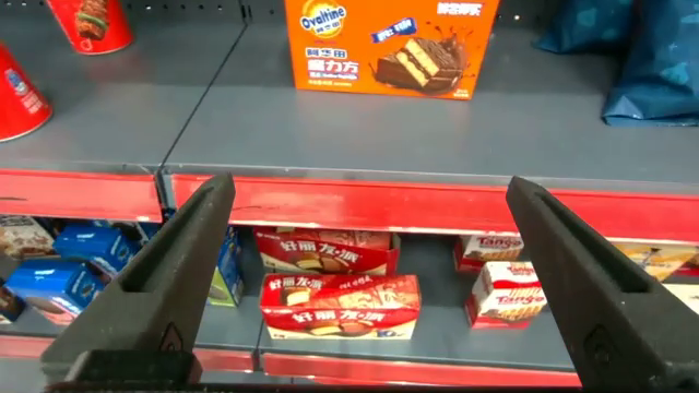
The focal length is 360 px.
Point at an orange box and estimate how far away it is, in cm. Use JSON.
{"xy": [389, 47], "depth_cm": 31.4}
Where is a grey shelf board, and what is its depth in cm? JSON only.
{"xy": [268, 130], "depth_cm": 31.5}
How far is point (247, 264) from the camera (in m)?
0.67
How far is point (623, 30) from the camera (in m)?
0.36
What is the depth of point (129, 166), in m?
0.29
